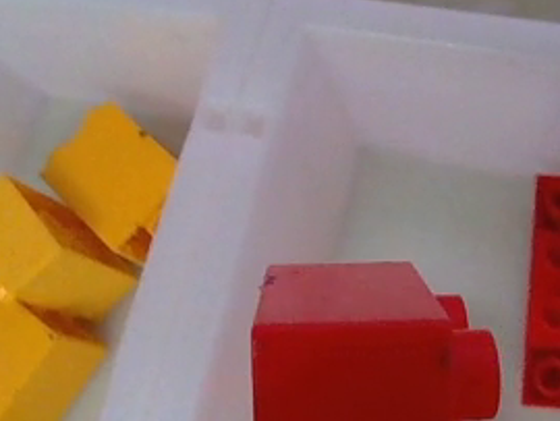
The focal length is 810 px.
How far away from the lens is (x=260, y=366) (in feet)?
0.22

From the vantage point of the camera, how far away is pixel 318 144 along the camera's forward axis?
0.21 m

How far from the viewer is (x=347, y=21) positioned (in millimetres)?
187

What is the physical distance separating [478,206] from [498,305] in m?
0.03

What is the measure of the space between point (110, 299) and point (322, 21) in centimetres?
12.1

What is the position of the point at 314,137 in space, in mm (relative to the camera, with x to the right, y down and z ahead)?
(9, -19, 208)

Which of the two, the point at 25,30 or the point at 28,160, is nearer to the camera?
the point at 25,30

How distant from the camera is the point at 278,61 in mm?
190

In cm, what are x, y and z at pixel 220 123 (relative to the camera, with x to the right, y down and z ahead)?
(-1.3, -2.0, 19.0)

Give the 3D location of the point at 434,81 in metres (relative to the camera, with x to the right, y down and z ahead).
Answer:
(0.038, -0.032, 0.196)

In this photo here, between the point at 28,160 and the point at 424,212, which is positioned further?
the point at 28,160

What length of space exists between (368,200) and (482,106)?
0.06 metres

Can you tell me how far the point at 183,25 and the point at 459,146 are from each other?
0.09 meters

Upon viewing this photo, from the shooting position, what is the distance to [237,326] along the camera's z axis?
18.3cm

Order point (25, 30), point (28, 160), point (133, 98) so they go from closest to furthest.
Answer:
point (25, 30), point (133, 98), point (28, 160)

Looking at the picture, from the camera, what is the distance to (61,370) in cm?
24.8

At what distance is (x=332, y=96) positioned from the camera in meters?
0.21

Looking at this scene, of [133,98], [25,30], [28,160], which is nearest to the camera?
[25,30]

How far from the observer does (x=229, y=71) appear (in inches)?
7.61

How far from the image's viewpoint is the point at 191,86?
0.798ft

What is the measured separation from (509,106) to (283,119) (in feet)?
0.19

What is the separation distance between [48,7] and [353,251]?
111 millimetres
